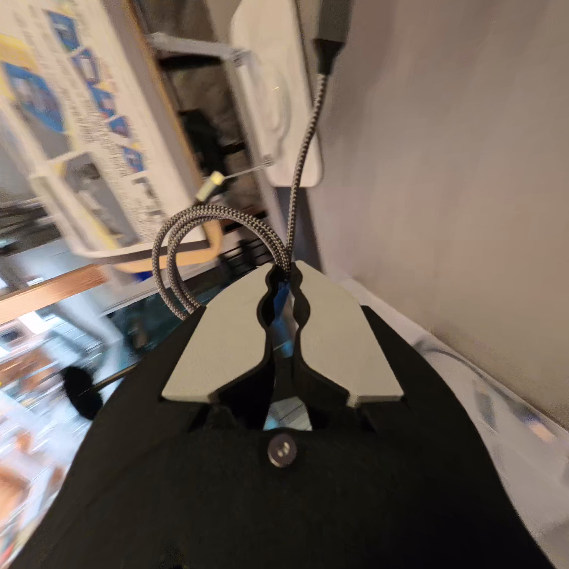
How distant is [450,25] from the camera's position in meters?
0.16

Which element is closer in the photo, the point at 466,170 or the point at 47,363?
the point at 466,170

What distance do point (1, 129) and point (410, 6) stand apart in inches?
20.56

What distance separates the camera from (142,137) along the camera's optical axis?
270 millimetres

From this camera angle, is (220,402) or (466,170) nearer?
(220,402)

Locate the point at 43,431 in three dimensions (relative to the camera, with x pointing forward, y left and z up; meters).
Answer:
(2.263, 2.288, -1.397)

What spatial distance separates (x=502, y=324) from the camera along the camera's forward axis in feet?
0.69

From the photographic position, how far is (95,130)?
0.28 meters

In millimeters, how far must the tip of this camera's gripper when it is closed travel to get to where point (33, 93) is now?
382

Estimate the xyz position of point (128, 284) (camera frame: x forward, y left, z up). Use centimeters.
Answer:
(144.0, 93.9, 0.3)

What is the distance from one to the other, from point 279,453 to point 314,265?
0.43 meters

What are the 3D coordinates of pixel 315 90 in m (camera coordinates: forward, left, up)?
(0.275, -0.036, 0.223)

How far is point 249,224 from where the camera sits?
124 millimetres

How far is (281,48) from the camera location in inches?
11.10

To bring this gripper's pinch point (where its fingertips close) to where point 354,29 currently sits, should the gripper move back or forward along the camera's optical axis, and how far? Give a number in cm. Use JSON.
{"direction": "forward", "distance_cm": 6.4}

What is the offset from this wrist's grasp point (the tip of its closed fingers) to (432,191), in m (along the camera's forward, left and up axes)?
(0.070, -0.132, 0.072)

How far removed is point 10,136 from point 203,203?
0.39 m

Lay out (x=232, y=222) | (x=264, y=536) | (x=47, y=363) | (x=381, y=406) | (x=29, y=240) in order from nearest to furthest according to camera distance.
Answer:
(x=264, y=536)
(x=381, y=406)
(x=232, y=222)
(x=47, y=363)
(x=29, y=240)

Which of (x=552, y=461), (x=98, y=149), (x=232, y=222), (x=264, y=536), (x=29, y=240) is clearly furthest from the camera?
(x=29, y=240)

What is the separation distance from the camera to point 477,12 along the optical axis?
5.63 inches

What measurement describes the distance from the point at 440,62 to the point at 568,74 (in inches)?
2.92

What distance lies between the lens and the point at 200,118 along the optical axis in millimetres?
1474

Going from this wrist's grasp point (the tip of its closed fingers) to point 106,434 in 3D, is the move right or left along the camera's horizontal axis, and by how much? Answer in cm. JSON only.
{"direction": "left", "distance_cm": 4.1}

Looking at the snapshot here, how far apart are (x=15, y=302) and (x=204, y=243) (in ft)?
9.06

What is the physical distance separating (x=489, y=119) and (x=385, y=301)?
219 millimetres

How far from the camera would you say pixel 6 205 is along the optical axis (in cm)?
278.1

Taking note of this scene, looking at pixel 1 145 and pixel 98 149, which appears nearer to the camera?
pixel 98 149
